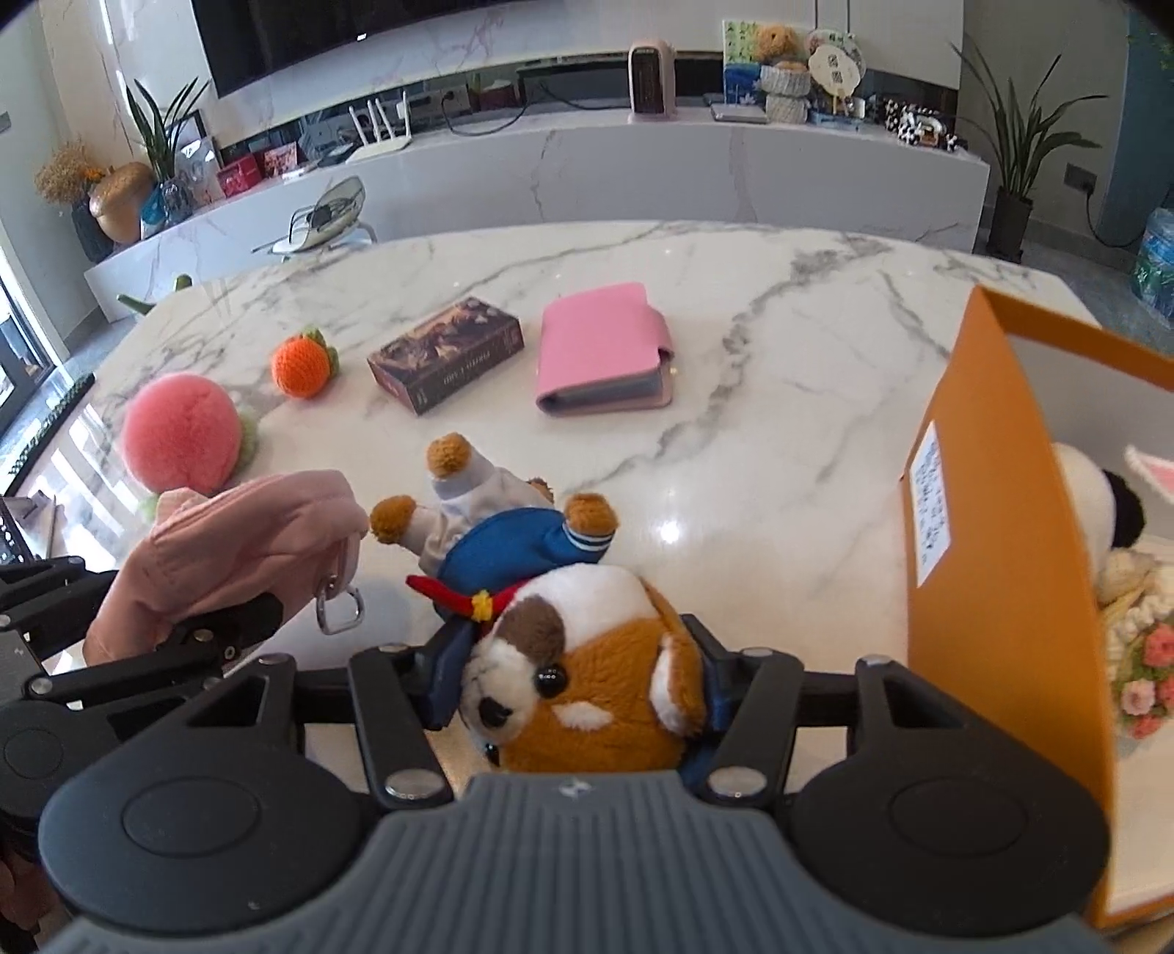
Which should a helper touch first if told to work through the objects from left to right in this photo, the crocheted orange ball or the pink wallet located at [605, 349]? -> The crocheted orange ball
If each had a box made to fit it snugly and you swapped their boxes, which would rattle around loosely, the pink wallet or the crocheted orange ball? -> The crocheted orange ball
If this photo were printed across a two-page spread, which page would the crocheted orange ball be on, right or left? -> Left
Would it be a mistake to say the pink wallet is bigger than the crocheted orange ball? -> No
